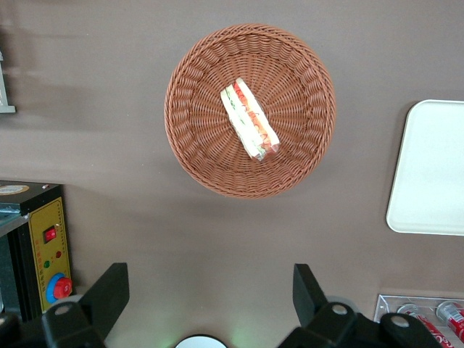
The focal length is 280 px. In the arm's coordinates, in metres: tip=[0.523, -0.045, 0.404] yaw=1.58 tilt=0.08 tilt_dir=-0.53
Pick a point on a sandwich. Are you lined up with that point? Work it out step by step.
Sandwich: pixel (249, 119)
Where the gripper would land: (235, 157)
Error right in the picture ≈ 0.026 m
Error up in the picture ≈ 0.074 m
Picture right, in the arm's axes = (cos(yaw), sin(yaw)) = (cos(1.58), sin(1.58)) = (-0.009, 1.000)
Picture up, in the arm's axes = (-sin(yaw), cos(yaw)) = (-1.000, -0.009)
Move = error right × picture right + error up × picture up = 0.026 × (-0.009, 1.000) + 0.074 × (-1.000, -0.009) = (-0.074, 0.025) m
New position = tip + move = (0.523, -0.045) + (-0.074, 0.025) = (0.449, -0.020) m
Length of the move = √((-0.074)² + 0.025²) = 0.078 m
Lined up (within 0.02 m)? 0.078 ≥ 0.02, so no
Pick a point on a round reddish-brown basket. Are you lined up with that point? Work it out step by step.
Round reddish-brown basket: pixel (196, 123)
Where the gripper would land: (235, 157)
Error right in the picture ≈ -0.072 m
Error up in the picture ≈ 0.065 m
Picture right, in the arm's axes = (cos(yaw), sin(yaw)) = (cos(1.58), sin(1.58)) = (-0.009, 1.000)
Picture up, in the arm's axes = (-sin(yaw), cos(yaw)) = (-1.000, -0.009)
Move = error right × picture right + error up × picture up = -0.072 × (-0.009, 1.000) + 0.065 × (-1.000, -0.009) = (-0.064, -0.073) m
New position = tip + move = (0.523, -0.045) + (-0.064, -0.073) = (0.459, -0.118) m
Length of the move = √((-0.064)² + (-0.073)²) = 0.097 m
Lined up (within 0.02 m)? 0.097 ≥ 0.02, so no
